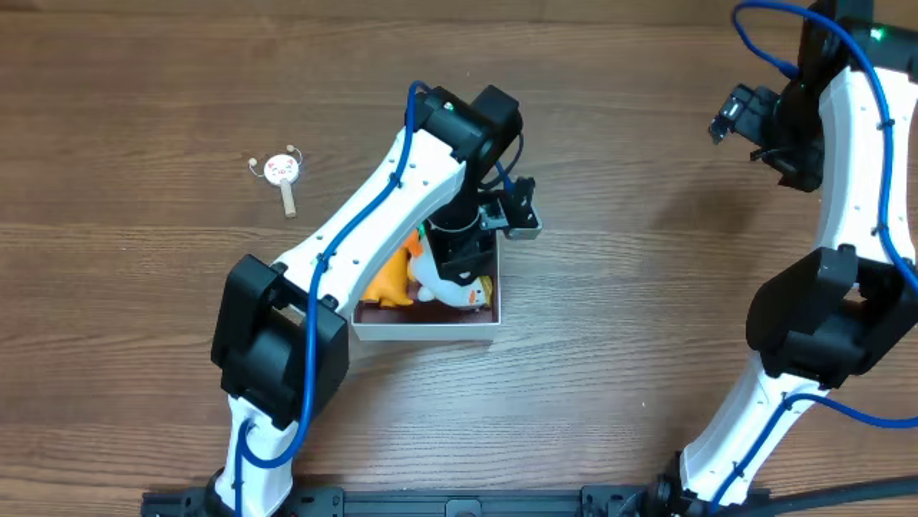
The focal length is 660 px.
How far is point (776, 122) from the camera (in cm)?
71.0
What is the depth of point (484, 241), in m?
0.712
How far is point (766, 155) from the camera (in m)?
0.754
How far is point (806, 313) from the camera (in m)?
0.518
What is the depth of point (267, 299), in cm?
52.5
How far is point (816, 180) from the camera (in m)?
0.752
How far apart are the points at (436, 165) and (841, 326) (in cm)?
35.7
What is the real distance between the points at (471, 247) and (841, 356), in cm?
35.9
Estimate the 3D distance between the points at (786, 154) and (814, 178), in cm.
4.9
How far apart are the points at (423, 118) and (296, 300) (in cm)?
18.9
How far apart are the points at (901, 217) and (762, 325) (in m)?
0.134
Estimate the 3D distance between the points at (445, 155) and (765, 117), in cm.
41.1
